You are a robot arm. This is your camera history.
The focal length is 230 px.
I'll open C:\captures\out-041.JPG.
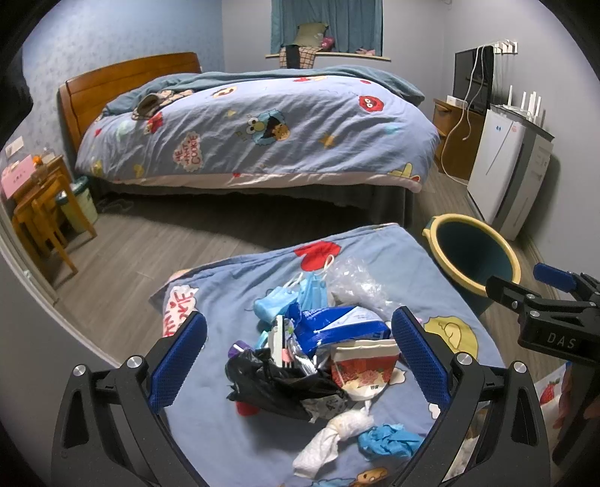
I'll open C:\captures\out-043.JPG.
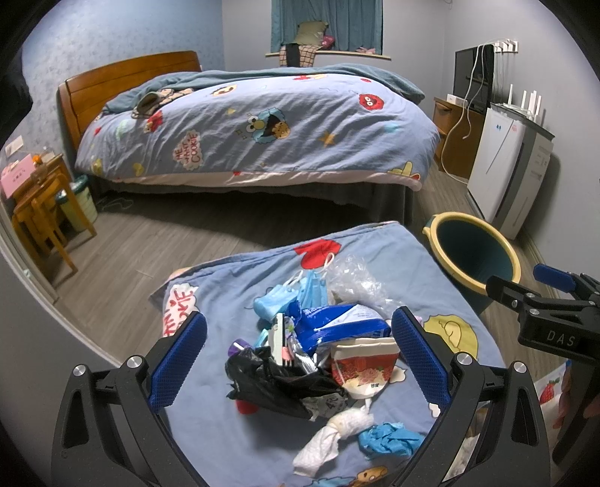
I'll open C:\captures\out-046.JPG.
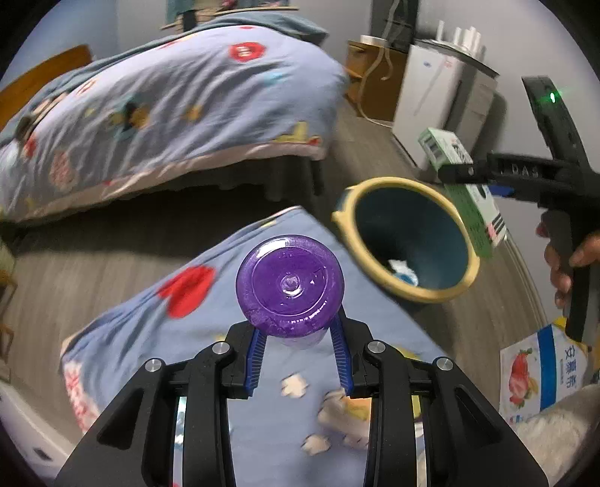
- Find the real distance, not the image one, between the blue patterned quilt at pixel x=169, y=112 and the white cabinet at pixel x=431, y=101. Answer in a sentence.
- I'd say 35.2 inches.
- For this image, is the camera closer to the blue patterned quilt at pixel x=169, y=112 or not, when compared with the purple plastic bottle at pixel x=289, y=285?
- No.
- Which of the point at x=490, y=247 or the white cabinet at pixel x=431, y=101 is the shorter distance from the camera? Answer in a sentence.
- The point at x=490, y=247 is in front.
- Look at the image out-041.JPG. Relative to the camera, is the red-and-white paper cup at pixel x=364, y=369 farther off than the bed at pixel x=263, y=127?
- No.
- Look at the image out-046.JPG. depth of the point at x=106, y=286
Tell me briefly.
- Roughly 20.3 inches.
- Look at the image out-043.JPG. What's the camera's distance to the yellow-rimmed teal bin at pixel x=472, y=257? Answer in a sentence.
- It's 20.6 inches away.
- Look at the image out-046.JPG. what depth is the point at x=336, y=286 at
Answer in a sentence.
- I'd say 3.2 inches.
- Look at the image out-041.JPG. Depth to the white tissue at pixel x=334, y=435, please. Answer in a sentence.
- Its depth is about 7.4 inches.
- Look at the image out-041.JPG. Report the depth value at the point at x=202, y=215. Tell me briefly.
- Estimated at 37.7 inches.
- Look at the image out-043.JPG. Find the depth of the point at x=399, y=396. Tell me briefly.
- Estimated at 9.6 inches.
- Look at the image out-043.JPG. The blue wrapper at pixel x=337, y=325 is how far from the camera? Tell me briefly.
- Somewhere near 9.6 inches.
